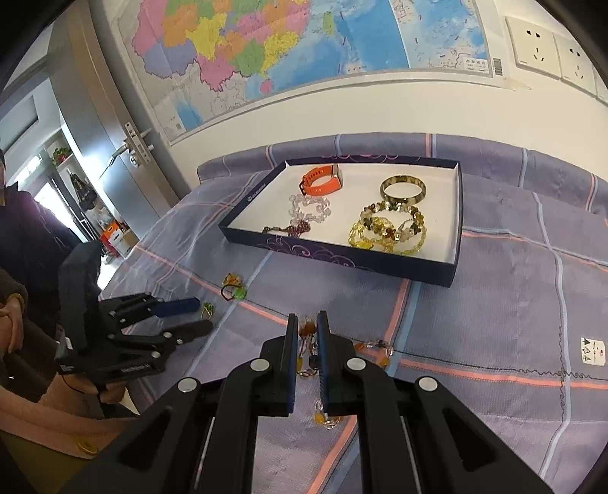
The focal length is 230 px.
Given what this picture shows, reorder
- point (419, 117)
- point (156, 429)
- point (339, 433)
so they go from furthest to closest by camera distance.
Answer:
point (419, 117) > point (339, 433) > point (156, 429)

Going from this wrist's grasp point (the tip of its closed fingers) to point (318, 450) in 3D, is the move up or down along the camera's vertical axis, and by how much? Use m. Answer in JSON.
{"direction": "down", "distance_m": 0.094}

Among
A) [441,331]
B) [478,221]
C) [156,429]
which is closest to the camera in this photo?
[156,429]

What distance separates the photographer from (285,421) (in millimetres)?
146

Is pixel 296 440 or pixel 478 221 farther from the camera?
pixel 478 221

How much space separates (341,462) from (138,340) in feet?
0.624

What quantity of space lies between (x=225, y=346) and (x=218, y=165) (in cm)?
53.7

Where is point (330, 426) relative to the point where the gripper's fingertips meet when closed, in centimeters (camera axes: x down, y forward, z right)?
(7.9, 0.6, 1.7)

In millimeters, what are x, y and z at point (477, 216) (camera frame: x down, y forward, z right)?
(-54, 212, 199)

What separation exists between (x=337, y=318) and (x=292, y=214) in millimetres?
173

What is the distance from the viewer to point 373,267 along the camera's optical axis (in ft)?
0.686

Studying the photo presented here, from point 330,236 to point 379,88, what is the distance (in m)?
0.268

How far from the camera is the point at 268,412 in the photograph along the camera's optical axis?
2.60 inches

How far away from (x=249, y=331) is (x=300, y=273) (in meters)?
0.080

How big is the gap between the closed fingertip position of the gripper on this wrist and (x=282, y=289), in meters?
0.111

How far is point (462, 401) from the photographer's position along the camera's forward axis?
0.112 m

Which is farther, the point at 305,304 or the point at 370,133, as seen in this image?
the point at 370,133

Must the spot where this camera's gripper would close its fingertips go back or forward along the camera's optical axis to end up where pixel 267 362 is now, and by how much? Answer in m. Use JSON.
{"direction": "back", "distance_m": 0.051}

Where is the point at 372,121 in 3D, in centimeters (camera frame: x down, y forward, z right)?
(-24.5, 33.7, 11.7)

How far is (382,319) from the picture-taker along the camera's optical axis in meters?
0.181

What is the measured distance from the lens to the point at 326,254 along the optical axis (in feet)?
0.760

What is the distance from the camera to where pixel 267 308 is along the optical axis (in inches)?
8.92

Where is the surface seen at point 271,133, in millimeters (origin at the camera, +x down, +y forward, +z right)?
(-287, 456, -74)

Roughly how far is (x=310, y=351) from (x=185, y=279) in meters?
0.224

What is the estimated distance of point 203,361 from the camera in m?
0.204

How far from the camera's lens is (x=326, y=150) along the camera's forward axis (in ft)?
1.322

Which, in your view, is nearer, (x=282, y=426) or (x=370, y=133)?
(x=282, y=426)
